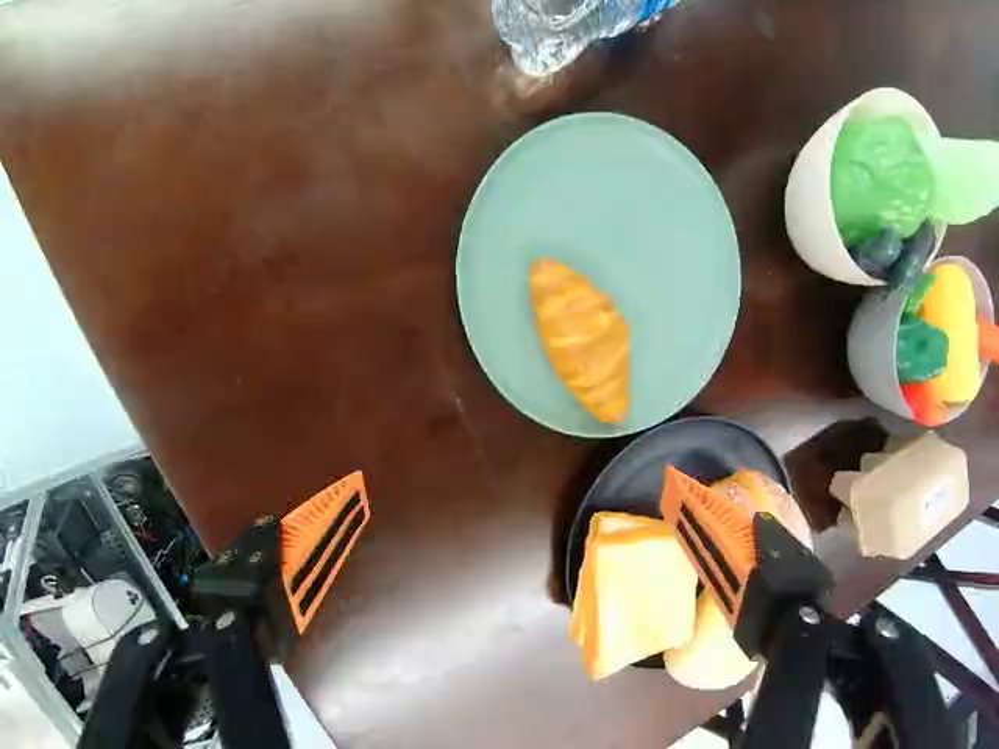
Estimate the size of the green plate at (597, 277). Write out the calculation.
Physical size ≈ 25.5 cm
Edges: (597, 113), (597, 436)
Apparent size = 436 - 113 = 323 px
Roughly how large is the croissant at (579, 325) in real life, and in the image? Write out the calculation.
Physical size ≈ 13.8 cm
Edges: (546, 259), (624, 414)
Apparent size = √((624 - 546)² + (414 - 259)²) = 174 px
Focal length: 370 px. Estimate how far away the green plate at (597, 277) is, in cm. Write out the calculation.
Distance from the camera = focal length × physical size / apparent size = 370 × 25.5 / 323 = 29.2 cm
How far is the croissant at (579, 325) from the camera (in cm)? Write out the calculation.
Distance from the camera = focal length × physical size / apparent size = 370 × 13.8 / 174 = 29.3 cm
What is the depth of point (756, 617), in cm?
11.1
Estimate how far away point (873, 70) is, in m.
0.368
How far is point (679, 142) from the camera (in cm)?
30.3
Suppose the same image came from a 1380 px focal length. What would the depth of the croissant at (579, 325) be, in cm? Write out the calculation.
Distance from the camera = focal length × physical size / apparent size = 1380 × 13.8 / 174 = 109.4 cm
